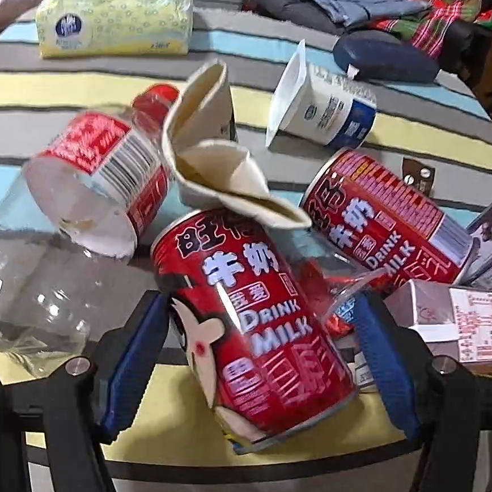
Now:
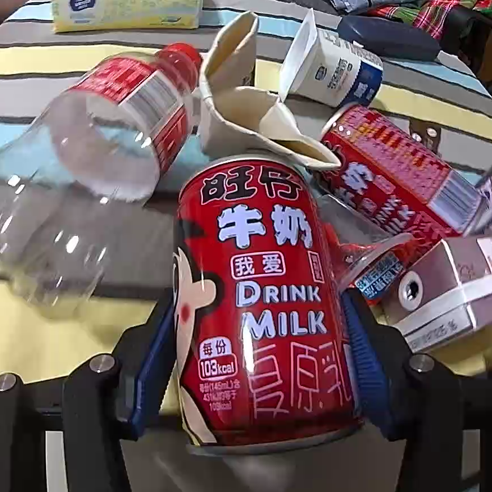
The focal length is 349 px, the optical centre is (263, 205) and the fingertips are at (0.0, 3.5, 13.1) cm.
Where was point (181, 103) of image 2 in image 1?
[158, 162]
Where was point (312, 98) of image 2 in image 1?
[301, 136]
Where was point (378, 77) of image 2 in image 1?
[371, 115]
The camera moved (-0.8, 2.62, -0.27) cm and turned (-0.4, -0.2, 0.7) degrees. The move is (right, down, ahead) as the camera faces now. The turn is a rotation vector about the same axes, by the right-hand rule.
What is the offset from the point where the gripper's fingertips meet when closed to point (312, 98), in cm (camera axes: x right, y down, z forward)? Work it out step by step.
In image 1: (301, 136)
Lens distortion: too large to triangulate
Estimated depth ≈ 23.2 cm
Right of the camera ≈ 3.3 cm
Down from the camera ≈ -7.4 cm
Offset = (right, down, depth) − fingertips = (3.3, -7.4, 23.2) − (0.0, 3.5, 13.1) = (3.3, -10.9, 10.1) cm
Between the fingers? no
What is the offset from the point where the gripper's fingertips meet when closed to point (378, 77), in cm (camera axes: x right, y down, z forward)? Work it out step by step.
In image 1: (371, 115)
Lens distortion: too large to triangulate
Estimated depth ≈ 21.7 cm
Right of the camera ≈ 7.8 cm
Down from the camera ≈ -8.7 cm
Offset = (right, down, depth) − fingertips = (7.8, -8.7, 21.7) − (0.0, 3.5, 13.1) = (7.8, -12.2, 8.6) cm
Between the fingers? no
